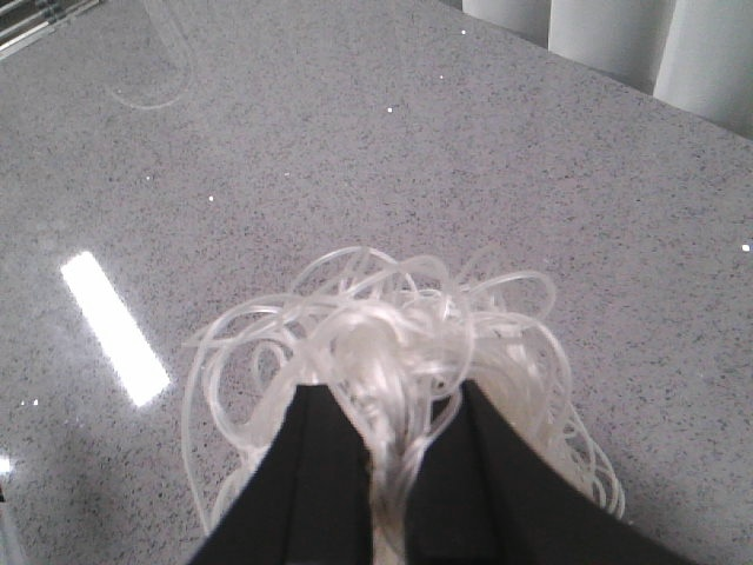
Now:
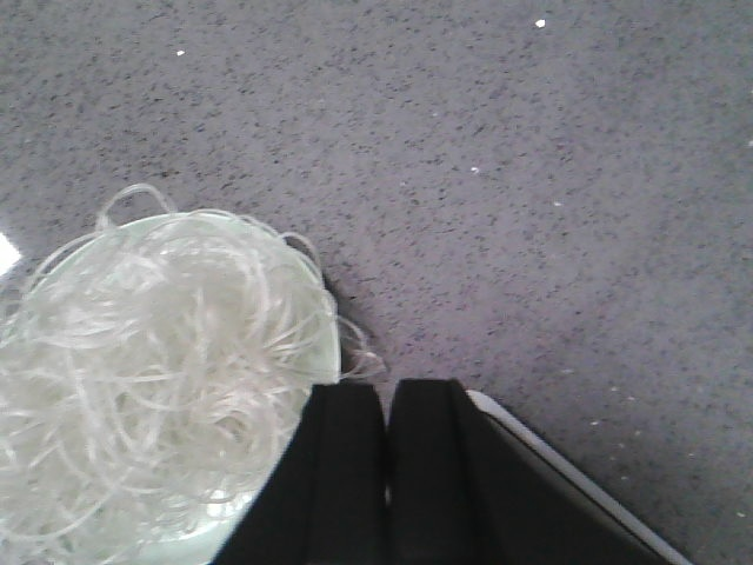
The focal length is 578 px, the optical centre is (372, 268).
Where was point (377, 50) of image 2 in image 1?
[597, 260]
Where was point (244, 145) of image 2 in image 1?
hidden
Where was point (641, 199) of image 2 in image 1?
out of view
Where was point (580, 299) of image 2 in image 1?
out of view
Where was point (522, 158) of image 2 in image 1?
[748, 369]
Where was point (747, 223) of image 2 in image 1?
out of view
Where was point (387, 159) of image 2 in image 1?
[613, 357]
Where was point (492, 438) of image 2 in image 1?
on the gripper
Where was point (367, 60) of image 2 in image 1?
[589, 268]
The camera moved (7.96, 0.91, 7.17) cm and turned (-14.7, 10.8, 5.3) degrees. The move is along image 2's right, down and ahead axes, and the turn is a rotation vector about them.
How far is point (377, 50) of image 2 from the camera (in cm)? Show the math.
Same point in image 1: (597, 260)
Lens distortion: small
Corrected for the turn = (597, 260) rotated by (14.7, -10.8, -5.3) degrees = (476, 96)
Shift in x = 476 - 377 = 99 px
Pixels from centre = 476 - 372 = 104 px
Depth = (focal length * move right - pixels from centre * move ahead) / shift = (578 * 7.96 - 104 * 7.17) / 99 = (4600.88 - 745.68) / 99 = 3855.2 / 99 = 38.9 cm
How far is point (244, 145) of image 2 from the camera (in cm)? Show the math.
Same point in image 1: hidden, so can't triangulate
Depth by eye ≈ 37.2 cm
